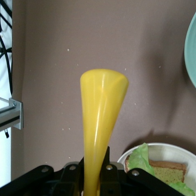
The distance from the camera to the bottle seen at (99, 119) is 12.8 centimetres.
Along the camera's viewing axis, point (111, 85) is 14.1 centimetres out.
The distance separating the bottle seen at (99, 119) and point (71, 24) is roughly 25.2 centimetres.
